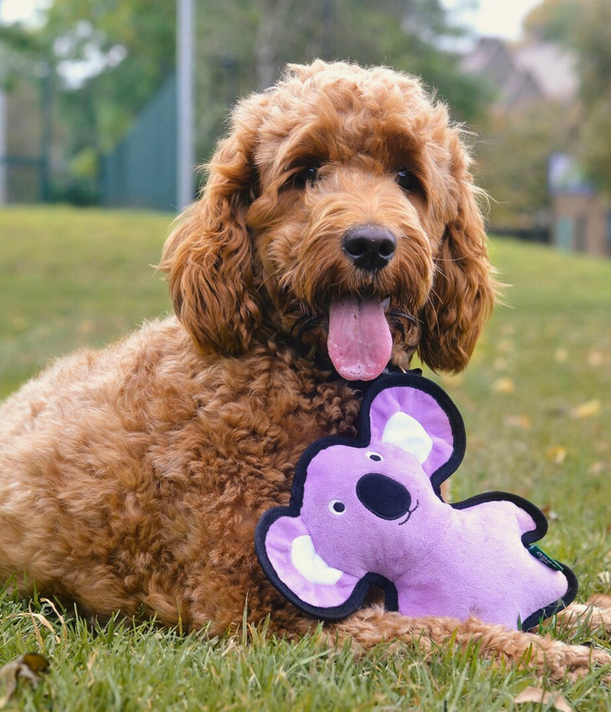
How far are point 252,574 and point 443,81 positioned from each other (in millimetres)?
41218

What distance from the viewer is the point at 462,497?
14.7ft

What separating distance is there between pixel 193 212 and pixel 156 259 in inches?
532

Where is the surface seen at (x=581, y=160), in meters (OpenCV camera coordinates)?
(10.76, -7.65, 34.09)

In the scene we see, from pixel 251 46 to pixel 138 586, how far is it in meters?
33.7

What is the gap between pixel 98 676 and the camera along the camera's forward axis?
2.22 meters

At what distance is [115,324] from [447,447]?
27.7 ft

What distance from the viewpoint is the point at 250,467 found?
9.05ft

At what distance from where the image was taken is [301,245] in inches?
111

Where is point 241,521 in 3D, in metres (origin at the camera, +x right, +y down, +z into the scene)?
(-0.20, 0.51, 2.69)

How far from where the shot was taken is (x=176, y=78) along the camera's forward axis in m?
23.2

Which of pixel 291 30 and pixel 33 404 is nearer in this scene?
pixel 33 404

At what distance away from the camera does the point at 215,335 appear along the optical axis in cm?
294

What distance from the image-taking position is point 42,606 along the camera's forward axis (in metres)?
2.92

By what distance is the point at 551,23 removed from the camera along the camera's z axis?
56.3 metres

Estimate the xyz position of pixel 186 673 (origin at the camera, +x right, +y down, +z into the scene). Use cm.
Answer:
(-32, 85, 233)

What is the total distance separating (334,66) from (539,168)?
49962 mm

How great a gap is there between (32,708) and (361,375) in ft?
4.56

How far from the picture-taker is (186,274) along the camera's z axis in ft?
9.85

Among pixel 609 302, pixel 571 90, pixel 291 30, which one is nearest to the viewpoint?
pixel 609 302

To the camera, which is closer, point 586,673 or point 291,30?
point 586,673

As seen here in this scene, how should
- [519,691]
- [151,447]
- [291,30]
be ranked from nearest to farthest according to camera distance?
[519,691] → [151,447] → [291,30]
